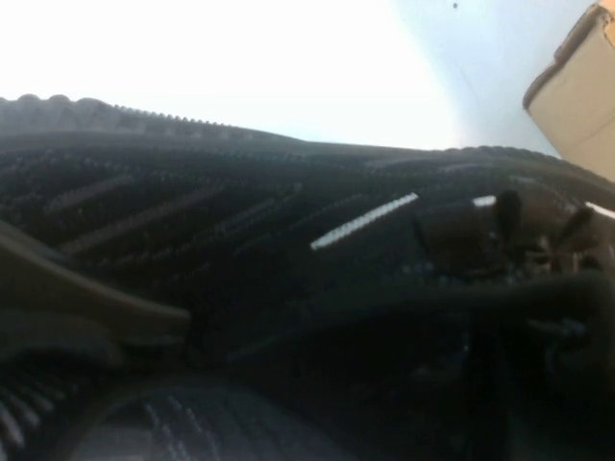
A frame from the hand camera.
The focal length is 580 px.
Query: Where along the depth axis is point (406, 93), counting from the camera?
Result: 36.1cm
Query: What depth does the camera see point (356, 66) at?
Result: 36.8cm
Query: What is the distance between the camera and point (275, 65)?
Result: 37.8cm
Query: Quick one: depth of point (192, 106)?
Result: 38.7cm
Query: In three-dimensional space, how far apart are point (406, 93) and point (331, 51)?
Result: 5.7cm
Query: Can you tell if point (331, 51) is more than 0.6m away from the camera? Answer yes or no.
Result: no
